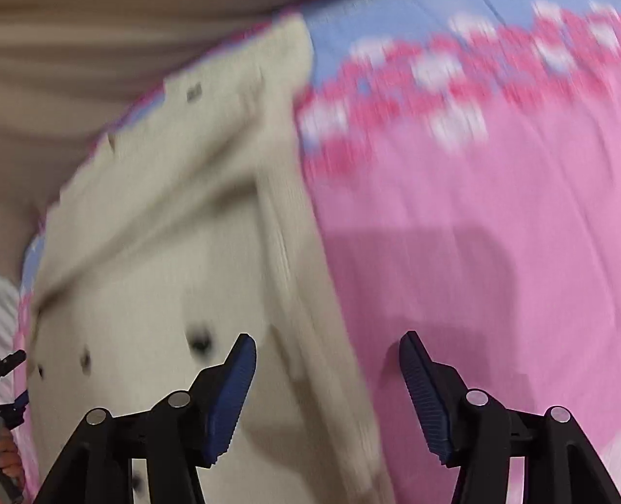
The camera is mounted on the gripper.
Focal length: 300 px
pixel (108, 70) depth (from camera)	326 mm
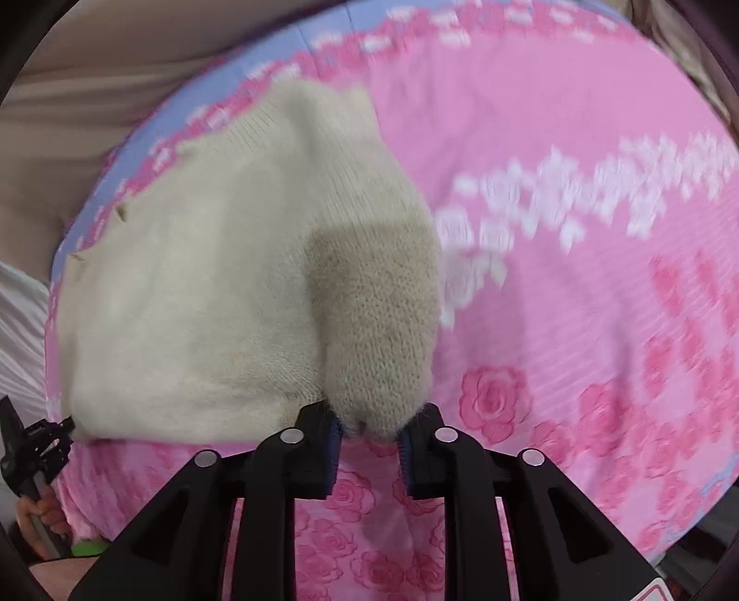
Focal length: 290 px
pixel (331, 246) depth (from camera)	117 mm
